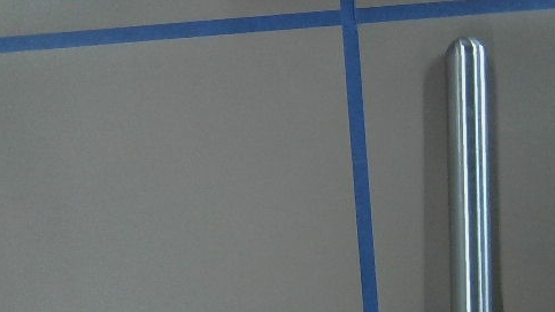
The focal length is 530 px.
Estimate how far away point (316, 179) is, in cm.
35.0
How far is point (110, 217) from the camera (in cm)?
35.1
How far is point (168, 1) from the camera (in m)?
0.342
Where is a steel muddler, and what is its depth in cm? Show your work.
Location: (472, 216)
Edges: (449, 207), (492, 207)
Span in the image = 492 - 449 = 43 px
Actual span ≈ 2.6 cm
Depth = focal length * actual span / span in the image = 530 * 2.6 / 43 = 32.0 cm
